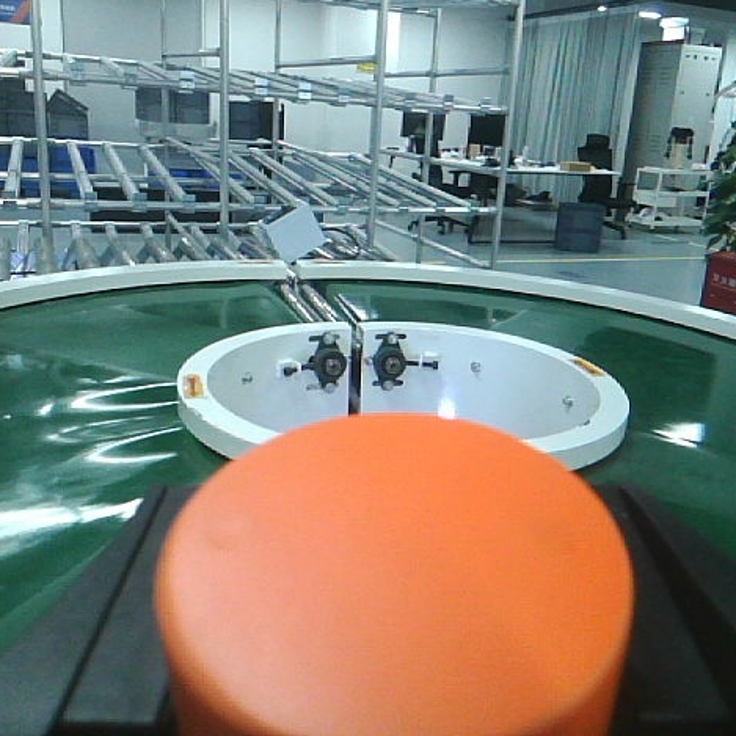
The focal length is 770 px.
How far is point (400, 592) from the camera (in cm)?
7.7
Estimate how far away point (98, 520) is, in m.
0.76
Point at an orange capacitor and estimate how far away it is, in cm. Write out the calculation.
Pixel: (396, 564)
Edges: (157, 575), (631, 575)
Size in pixels = 631 - 157 = 474 px
Real size ~ 5.1 cm
Distance = focal length * real size / size in pixels = 770 * 5.1 / 474 = 8.3 cm
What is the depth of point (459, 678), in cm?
7.0
